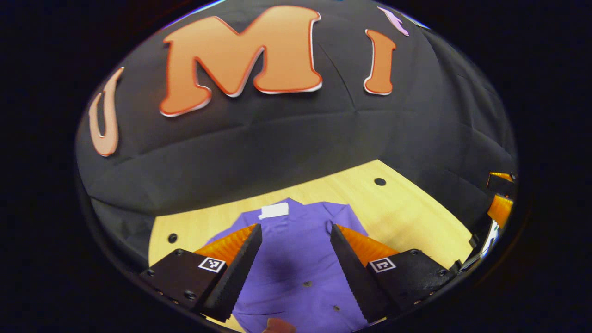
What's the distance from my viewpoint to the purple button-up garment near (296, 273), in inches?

11.2 in

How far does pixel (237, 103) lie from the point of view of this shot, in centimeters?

27.8 cm

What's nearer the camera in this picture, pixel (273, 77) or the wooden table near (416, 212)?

pixel (273, 77)

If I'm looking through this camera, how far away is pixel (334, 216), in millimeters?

441 mm

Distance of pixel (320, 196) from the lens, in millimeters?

541 mm

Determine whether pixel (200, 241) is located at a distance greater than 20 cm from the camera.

yes

